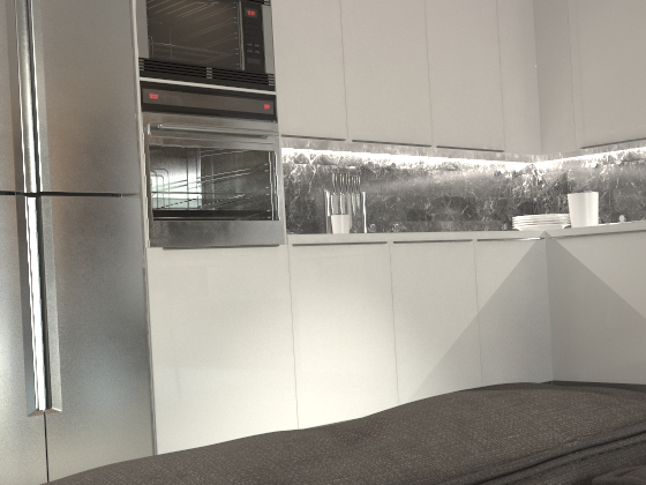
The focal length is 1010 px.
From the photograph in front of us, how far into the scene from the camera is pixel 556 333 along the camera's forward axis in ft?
18.3

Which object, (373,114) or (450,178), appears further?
(450,178)

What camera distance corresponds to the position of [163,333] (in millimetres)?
4024

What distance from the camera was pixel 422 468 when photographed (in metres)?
0.68

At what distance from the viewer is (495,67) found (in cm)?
583

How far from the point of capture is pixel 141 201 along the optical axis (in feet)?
13.2

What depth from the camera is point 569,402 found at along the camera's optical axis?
0.80m

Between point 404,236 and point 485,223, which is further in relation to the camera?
point 485,223

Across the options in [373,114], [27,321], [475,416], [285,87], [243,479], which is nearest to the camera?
[243,479]

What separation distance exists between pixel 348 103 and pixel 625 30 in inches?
68.5

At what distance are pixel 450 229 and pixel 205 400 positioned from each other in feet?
7.67

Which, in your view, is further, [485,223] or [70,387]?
[485,223]

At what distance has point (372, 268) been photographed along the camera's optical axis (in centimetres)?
476

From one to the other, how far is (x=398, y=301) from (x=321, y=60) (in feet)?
4.04

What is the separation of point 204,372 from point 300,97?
1.47m

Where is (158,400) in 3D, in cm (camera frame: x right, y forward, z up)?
(-63, 399, -61)

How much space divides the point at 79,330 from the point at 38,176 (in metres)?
0.57

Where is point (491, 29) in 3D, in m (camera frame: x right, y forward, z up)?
(0.98, 5.83, 1.23)

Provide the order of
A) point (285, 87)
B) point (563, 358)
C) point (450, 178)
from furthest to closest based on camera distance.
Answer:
point (450, 178), point (563, 358), point (285, 87)

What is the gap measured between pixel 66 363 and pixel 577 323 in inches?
114

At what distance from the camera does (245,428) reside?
13.9ft

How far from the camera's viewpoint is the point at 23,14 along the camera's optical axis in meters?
3.79

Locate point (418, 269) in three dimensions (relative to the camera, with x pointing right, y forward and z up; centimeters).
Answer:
(47, 496, -13)
